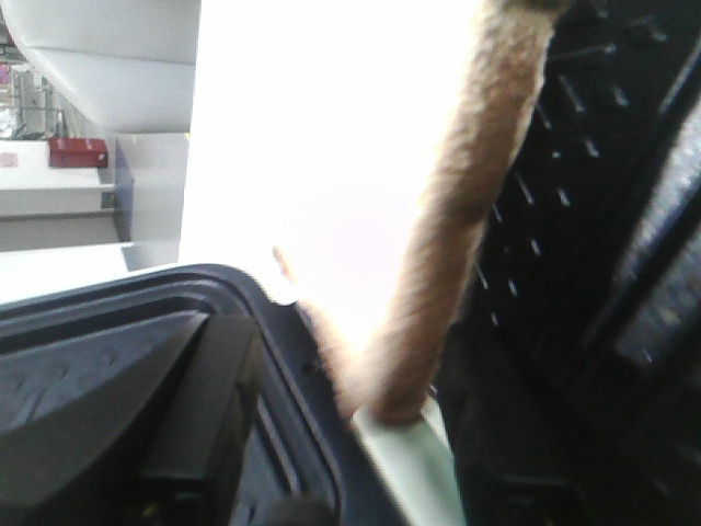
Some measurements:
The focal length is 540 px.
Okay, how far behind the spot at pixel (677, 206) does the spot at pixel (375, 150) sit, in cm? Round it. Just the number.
3
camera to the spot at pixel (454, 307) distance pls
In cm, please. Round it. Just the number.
12
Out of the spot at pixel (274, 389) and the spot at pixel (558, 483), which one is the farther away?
spot at pixel (274, 389)
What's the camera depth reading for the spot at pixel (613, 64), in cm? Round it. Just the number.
11
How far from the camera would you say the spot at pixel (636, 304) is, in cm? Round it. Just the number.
11
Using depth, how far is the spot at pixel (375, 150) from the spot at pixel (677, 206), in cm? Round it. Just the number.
6
